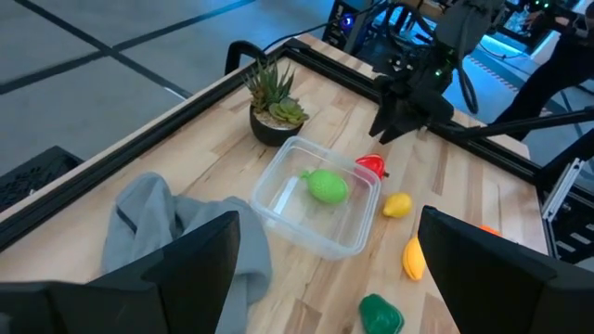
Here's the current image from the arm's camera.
Question: Which is the closer of the two, the spot at pixel (188, 32) or the spot at pixel (436, 148)?
Answer: The spot at pixel (436, 148).

Question: What's the camera-distance offset of the spot at pixel (395, 14) beyond the spot at pixel (270, 297)? No need to be exact.
Answer: 2.83 m.

Question: Compared with the spot at pixel (98, 254), is the spot at pixel (207, 187) closer to the camera?
Answer: No.

Question: In the actual world, the spot at pixel (207, 187) is how far from the spot at pixel (188, 32)? No need to be exact.
Answer: 2.40 m.

Question: camera to the spot at pixel (151, 18) distance pls
No need to be exact.
Answer: 2.41 m.

